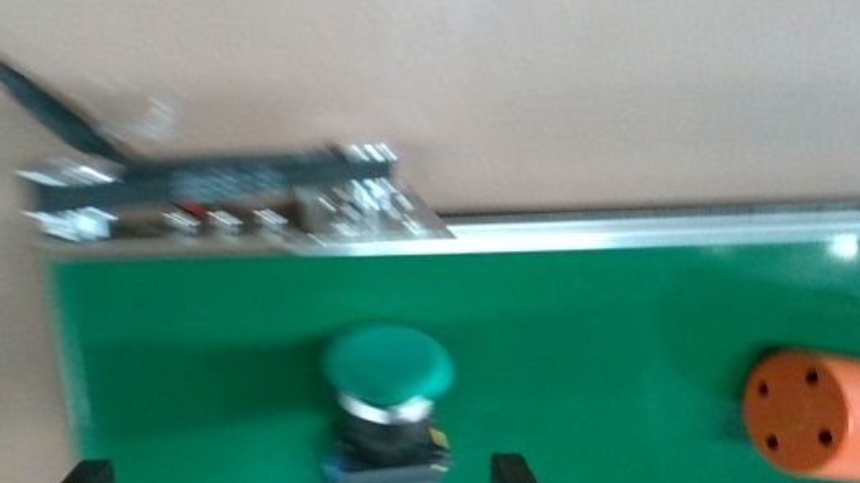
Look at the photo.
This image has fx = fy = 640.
In a horizontally flipped copy of this photo, which side of the green-capped button @ (383, 363) would the orange cylinder @ (803, 396) be on: right or left? -> left
If you traced a finger across the picture starting from its left side, would it hit the green-capped button @ (383, 363) after the orange cylinder @ (803, 396)? -> no
